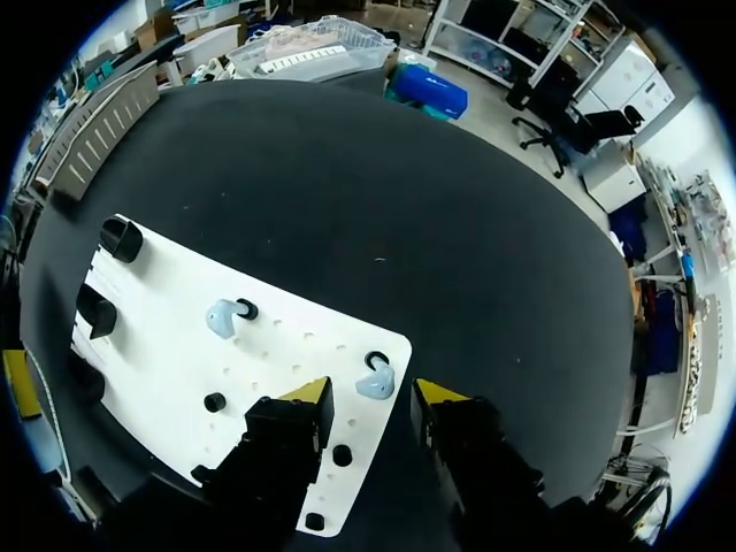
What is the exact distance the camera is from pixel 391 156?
0.19 meters

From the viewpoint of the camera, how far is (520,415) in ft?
0.49

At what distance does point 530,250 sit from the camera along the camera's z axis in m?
0.19

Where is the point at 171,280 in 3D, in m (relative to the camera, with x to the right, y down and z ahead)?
(-0.139, -0.006, 0.125)

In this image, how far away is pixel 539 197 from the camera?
21.7 centimetres

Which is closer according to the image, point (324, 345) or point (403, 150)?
point (324, 345)

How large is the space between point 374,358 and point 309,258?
3.03 inches

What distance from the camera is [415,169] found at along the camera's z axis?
0.19 meters

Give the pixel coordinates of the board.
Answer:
[162, 355]

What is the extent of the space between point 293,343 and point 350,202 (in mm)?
106

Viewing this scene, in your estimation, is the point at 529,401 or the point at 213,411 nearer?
the point at 213,411

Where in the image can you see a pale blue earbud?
(376, 385)

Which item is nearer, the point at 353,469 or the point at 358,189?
the point at 353,469

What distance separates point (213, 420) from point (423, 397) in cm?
12.6

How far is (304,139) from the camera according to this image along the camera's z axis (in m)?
0.18

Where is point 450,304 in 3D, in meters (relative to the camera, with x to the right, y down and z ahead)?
(0.054, 0.011, 0.163)

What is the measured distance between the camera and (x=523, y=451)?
0.14 m

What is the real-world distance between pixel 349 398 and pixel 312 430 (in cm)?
6.4

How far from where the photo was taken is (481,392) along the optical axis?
0.15 m
